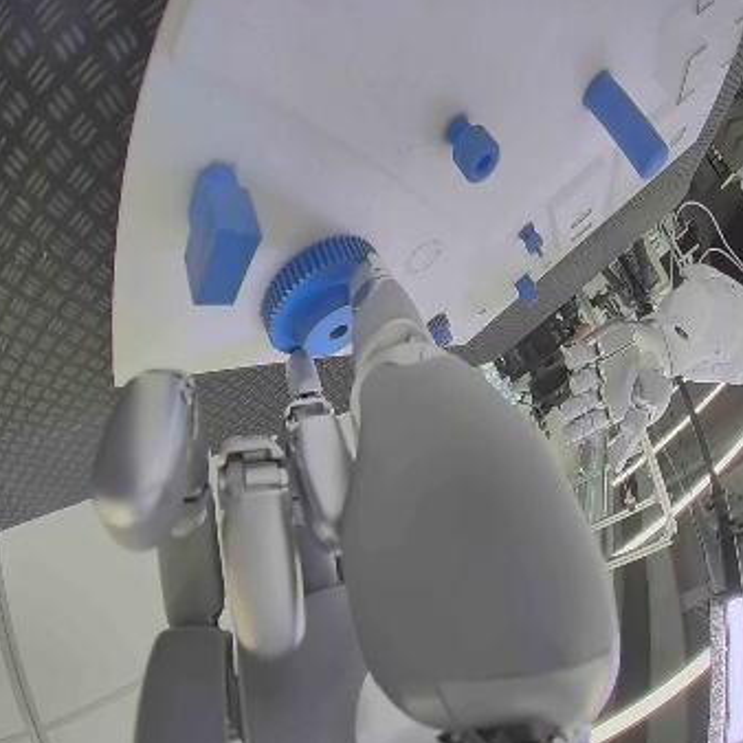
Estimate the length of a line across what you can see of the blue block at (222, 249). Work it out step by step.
True span ≈ 2.9 cm
Endpoints: (217, 304), (230, 168)
Span in pixels = √((230 − 217)² + (304 − 168)²) = 137 px
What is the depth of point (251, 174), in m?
0.070
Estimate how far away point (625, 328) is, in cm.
24.7
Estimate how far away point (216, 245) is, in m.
0.055
